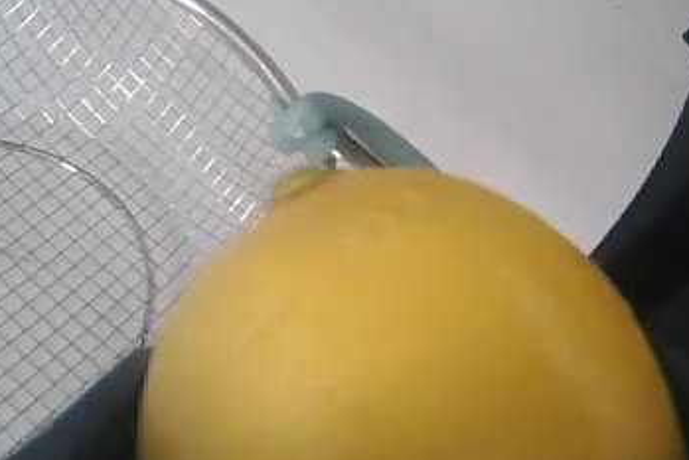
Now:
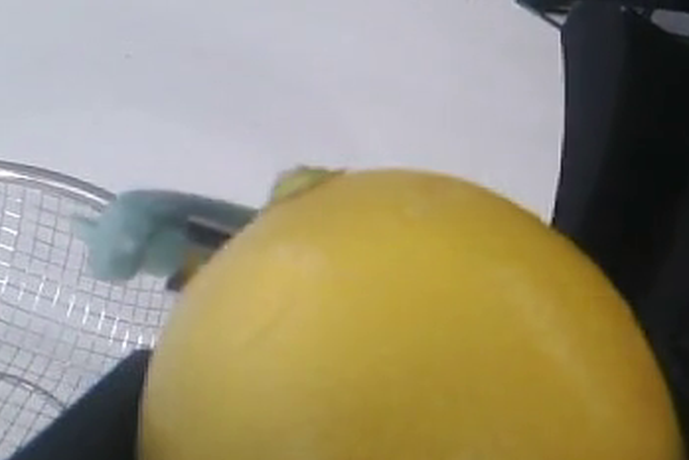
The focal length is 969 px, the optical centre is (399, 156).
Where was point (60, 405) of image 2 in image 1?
[138, 232]
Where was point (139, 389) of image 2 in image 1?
on the gripper
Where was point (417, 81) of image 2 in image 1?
[548, 68]
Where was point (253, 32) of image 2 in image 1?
out of view
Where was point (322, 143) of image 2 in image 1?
[443, 88]
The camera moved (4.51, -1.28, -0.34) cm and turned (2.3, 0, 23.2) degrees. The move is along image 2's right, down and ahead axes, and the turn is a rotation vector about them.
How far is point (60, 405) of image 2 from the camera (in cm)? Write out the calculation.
In image 1: (138, 232)
Lens distortion: small
With the camera's turn undone = (138, 232) rotated by (-2.3, 0, -23.2) degrees = (196, 368)
Parallax in x = 196 - 60 = 136 px
Pixels from centre = 196 - 399 = -203 px
Depth = (focal length * move right - pixels from centre * move ahead) / parallax = (969 * 4.51 - (-203) * (-0.34)) / 136 = (4370.19 - 69.02) / 136 = 4301.17 / 136 = 31.6 cm
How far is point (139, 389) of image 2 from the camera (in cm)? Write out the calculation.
In image 1: it moves with the camera, so can't triangulate
Estimated depth: about 10.1 cm
